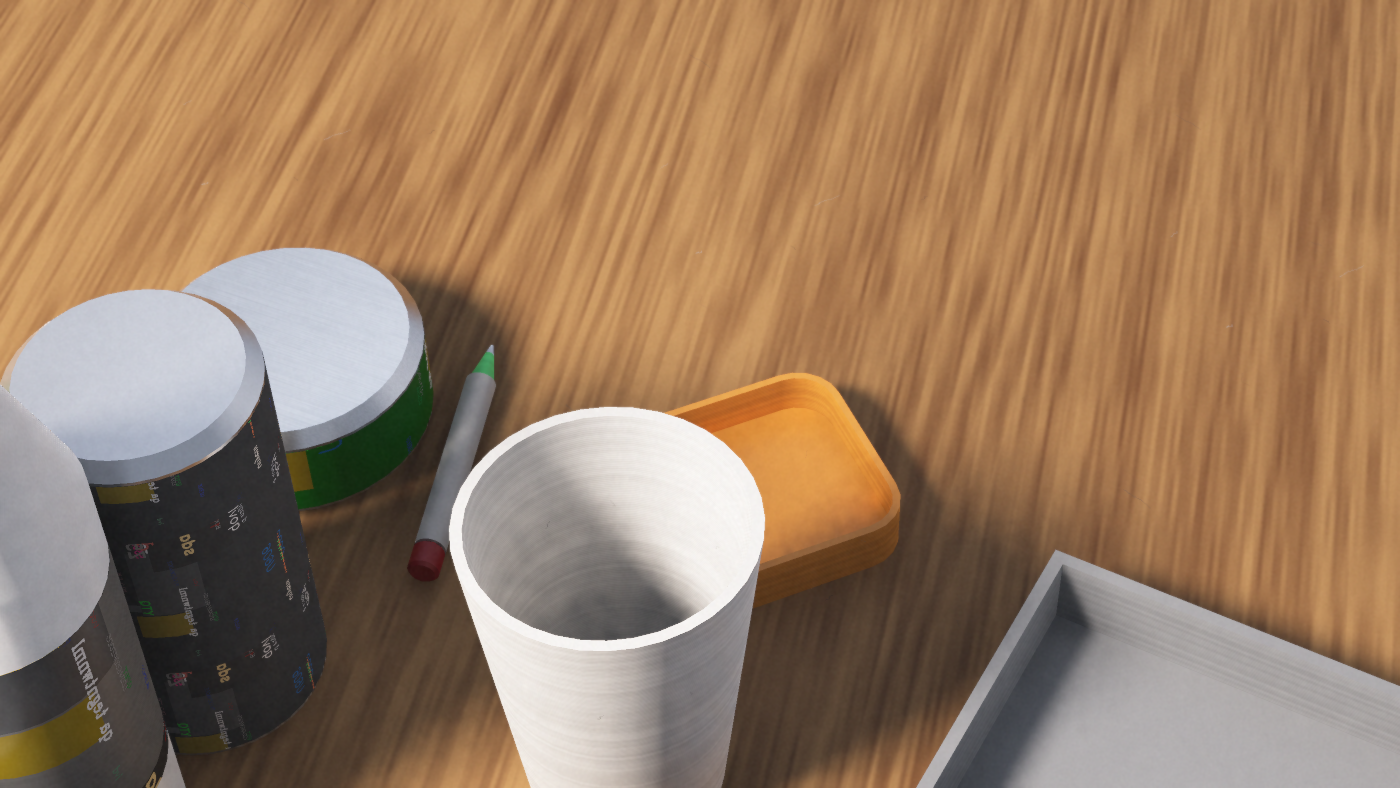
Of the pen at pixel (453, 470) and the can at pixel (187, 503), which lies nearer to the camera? the can
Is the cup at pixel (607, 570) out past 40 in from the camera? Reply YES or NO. NO
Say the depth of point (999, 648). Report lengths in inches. 26.1 in
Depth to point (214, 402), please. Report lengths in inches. 23.6 in
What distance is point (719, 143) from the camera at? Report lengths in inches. 33.2 in
